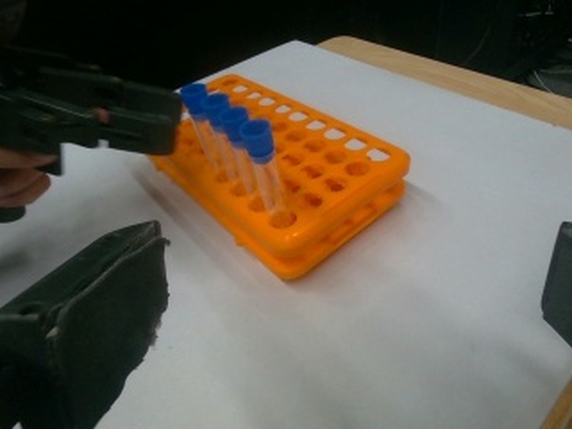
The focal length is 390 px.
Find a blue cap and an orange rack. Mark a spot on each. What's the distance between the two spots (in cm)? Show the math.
Blue cap: pixel (254, 129), depth: about 19.9 cm
Orange rack: pixel (342, 168), depth: about 27.4 cm
Offset in the image plane: about 5.2 cm
Depth offset = 27.4 - 19.9 = 7.5 cm
Straight-line distance = sqrt(offset in the image plane^2 + depth offset^2) = sqrt(5.2^2 + 7.5^2) = 9.1 cm
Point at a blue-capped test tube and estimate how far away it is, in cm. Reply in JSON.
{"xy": [195, 93], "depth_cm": 23.1}
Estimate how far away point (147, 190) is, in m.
0.361
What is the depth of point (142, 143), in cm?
23.9
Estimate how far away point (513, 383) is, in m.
0.203
